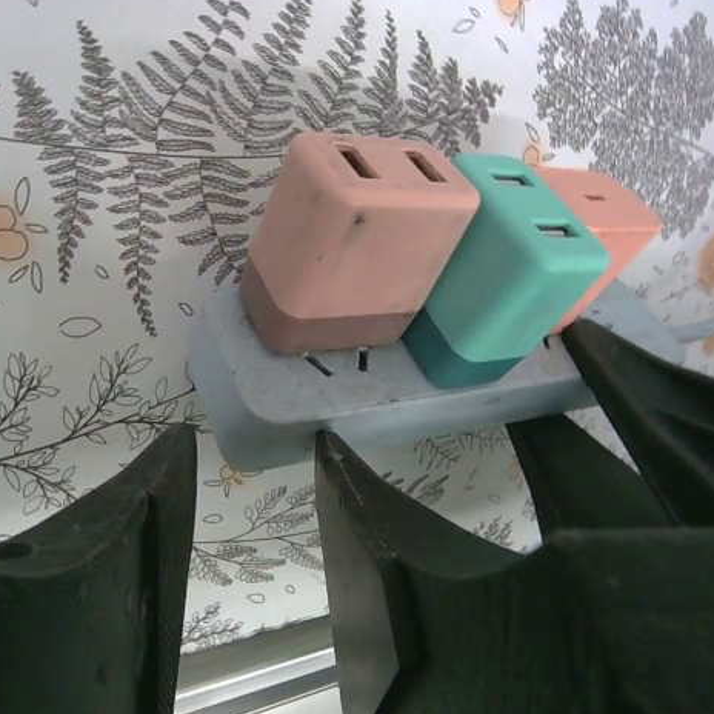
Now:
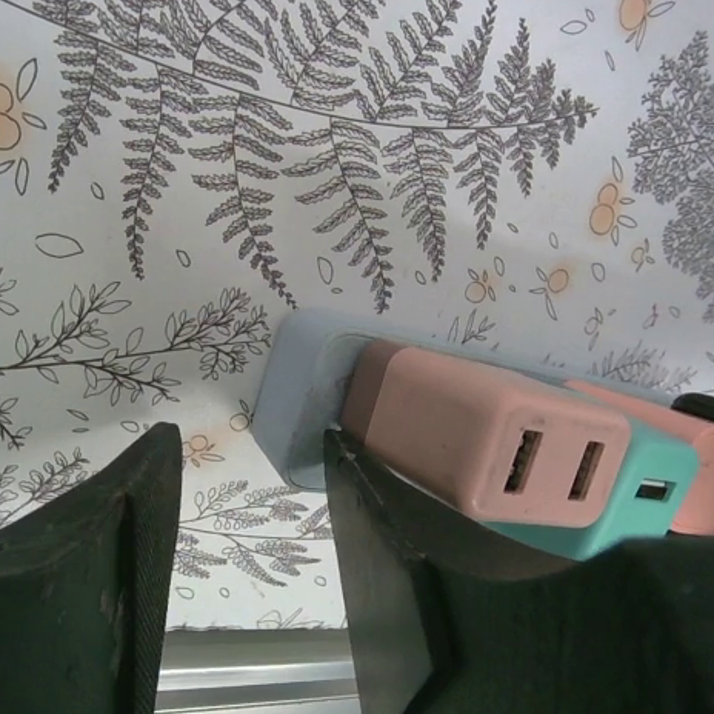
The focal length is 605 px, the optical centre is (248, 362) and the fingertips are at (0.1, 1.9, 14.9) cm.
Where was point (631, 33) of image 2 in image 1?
[513, 17]
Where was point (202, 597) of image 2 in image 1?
[272, 599]
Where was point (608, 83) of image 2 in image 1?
[506, 64]
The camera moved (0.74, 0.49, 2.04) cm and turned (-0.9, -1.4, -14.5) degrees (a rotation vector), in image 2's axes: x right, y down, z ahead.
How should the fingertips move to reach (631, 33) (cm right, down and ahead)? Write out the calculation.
Same point in image 1: (513, 17)
Lens distortion: small
With the camera's turn undone = (513, 17) rotated by (0.9, 1.4, 14.5) degrees = (614, 81)
Disparity in y = 81 - 33 = 48 px
Pixels from centre = 81 - 362 = -281 px
Depth = (focal length * move down - pixels from centre * move ahead) / disparity = (605 * 0.49 - (-281) * 2.04) / 48 = (296.45 - (-573.24)) / 48 = 869.69 / 48 = 18.1 cm
Right of the camera ≈ 11.6 cm
Down from the camera ≈ -10.0 cm
From the fingertips = (right, down, depth) - fingertips = (11.6, -10.0, 18.1) - (0.1, 1.9, 14.9) = (11.5, -11.9, 3.2) cm
Between the fingers? no
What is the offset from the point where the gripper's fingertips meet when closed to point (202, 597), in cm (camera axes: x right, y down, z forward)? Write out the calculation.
Same point in image 1: (272, 599)
Lens distortion: small
With the camera's turn undone = (272, 599) rotated by (0.9, 1.4, 14.5) degrees = (228, 589)
Disparity in x = 228 - 202 = 26 px
Pixels from centre = 228 - 248 = -20 px
Depth = (focal length * move right - pixels from centre * move ahead) / disparity = (605 * 0.74 - (-20) * 2.04) / 26 = (447.7 - (-40.8)) / 26 = 488.5 / 26 = 18.8 cm
Right of the camera = (x - centre x) * depth / focal length = (202 - 248) * 18.8 / 605 = -1.4 cm
Down from the camera = (y - centre y) * depth / focal length = (597 - 362) * 18.8 / 605 = 7.3 cm
From the fingertips = (right, down, depth) - fingertips = (-1.4, 7.3, 18.8) - (0.1, 1.9, 14.9) = (-1.5, 5.4, 3.9) cm
Between the fingers? no
